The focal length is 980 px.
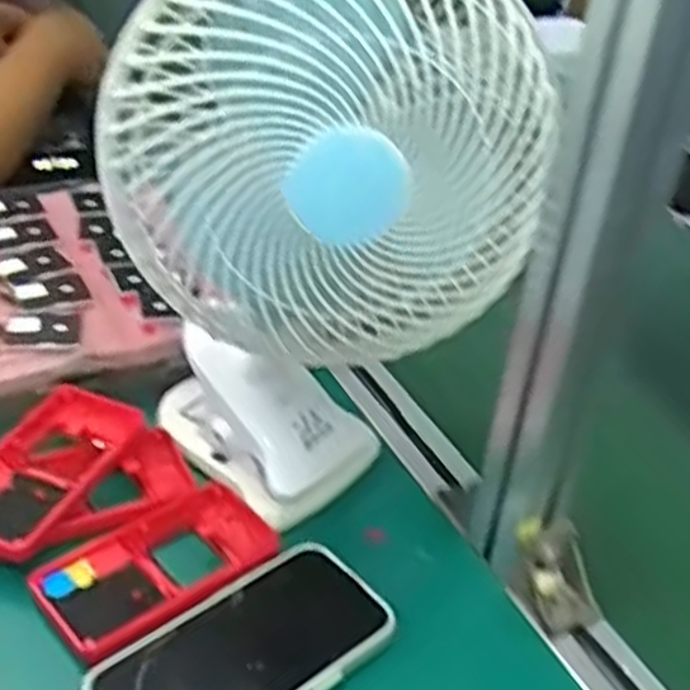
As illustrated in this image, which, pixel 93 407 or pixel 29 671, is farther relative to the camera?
pixel 93 407

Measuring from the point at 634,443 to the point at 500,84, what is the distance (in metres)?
0.26

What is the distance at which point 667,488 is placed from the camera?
23.83 inches

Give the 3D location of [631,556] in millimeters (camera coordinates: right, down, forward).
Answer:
(177, 131, 606)

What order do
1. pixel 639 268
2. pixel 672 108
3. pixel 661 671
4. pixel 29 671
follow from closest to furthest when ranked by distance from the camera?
pixel 672 108
pixel 639 268
pixel 29 671
pixel 661 671

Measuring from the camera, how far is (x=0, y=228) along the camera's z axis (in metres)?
0.76

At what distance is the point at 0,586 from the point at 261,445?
161mm

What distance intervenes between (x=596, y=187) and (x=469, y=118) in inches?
2.52

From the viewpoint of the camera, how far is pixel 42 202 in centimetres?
77.4

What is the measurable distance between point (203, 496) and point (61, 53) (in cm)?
57.3

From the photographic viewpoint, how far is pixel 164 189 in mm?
450

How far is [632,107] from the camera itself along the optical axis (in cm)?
40.3

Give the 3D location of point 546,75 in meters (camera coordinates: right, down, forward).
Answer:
(0.093, -0.124, 0.448)

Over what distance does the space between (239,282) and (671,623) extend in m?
0.36

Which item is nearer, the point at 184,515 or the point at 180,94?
the point at 180,94

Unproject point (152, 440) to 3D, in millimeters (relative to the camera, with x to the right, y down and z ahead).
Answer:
(-119, 59, 614)

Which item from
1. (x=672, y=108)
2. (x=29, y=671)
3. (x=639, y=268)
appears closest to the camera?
(x=672, y=108)

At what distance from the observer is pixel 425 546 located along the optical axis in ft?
1.84

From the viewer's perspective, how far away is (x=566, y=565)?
555mm

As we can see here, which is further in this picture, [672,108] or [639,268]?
[639,268]

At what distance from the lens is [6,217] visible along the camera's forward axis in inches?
30.32

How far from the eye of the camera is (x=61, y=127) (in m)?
1.00

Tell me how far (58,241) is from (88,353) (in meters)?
0.14
